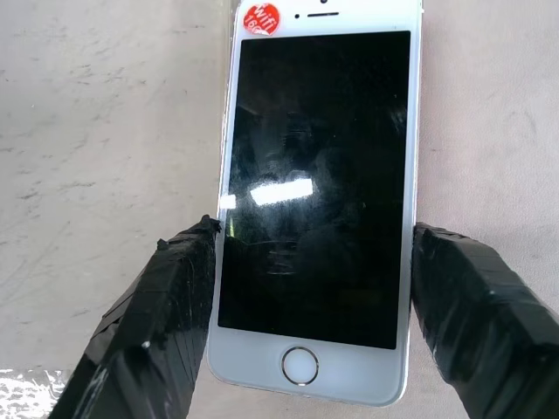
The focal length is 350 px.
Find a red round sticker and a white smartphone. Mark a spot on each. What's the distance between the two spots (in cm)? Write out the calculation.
Red round sticker: pixel (263, 17), depth: about 10.4 cm
White smartphone: pixel (317, 214), depth: about 9.7 cm
Offset in the image plane: about 6.2 cm
Depth offset = 10.4 - 9.7 = 0.7 cm
Straight-line distance = sqrt(offset in the image plane^2 + depth offset^2) = sqrt(6.2^2 + 0.7^2) = 6.2 cm
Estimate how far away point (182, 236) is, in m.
0.10
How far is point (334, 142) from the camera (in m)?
0.10
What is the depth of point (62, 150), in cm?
12.1
